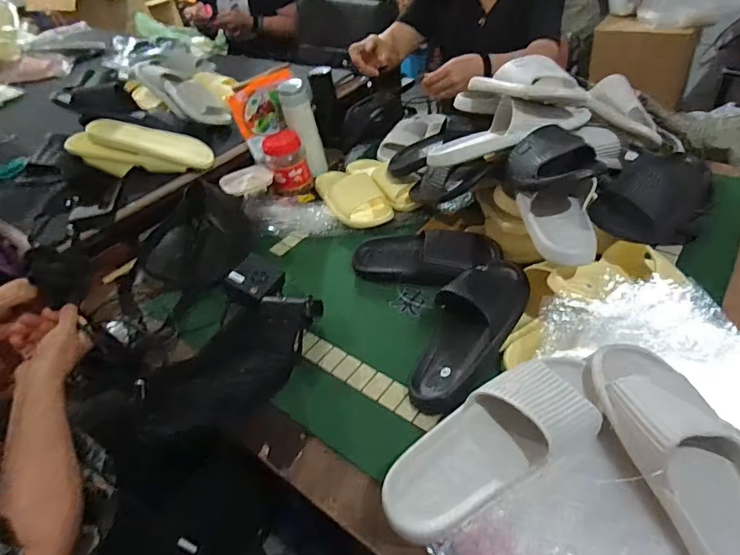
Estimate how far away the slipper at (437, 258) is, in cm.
80.5
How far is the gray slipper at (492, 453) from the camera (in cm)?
49.1
